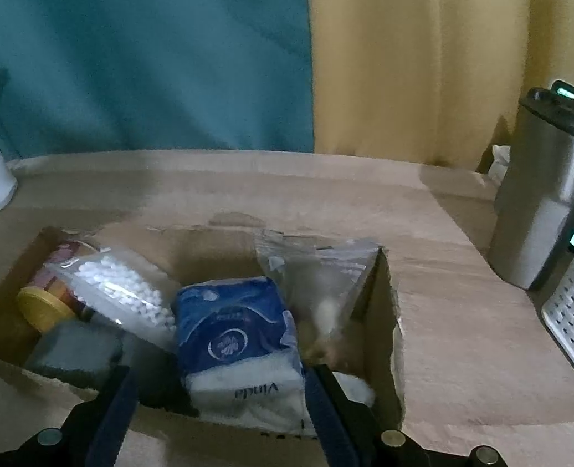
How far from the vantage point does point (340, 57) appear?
1.198 ft

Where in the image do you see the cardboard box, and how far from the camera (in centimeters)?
[384, 306], 18.5 centimeters

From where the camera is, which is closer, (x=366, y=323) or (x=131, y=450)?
(x=131, y=450)

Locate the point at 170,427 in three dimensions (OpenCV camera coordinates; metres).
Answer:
(-0.051, 0.090, 0.133)

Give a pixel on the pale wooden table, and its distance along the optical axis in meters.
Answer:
(475, 361), 0.211 meters

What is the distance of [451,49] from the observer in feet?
1.074

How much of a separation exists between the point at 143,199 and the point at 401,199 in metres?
0.298

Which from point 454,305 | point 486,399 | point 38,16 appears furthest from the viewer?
point 38,16

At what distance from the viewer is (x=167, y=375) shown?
162 millimetres

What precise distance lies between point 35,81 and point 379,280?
0.550 meters

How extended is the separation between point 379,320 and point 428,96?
0.310 metres

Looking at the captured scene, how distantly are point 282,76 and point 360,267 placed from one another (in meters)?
0.299

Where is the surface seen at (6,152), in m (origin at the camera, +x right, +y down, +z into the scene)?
(-0.536, -0.188, 0.496)

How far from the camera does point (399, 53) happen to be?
0.343 m

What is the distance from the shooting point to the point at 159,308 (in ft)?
0.566

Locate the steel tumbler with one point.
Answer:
[544,201]

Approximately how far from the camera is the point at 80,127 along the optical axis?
0.467 meters

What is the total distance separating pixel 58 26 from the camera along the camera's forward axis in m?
0.333

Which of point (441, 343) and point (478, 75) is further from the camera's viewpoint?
point (478, 75)

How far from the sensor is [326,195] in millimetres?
378
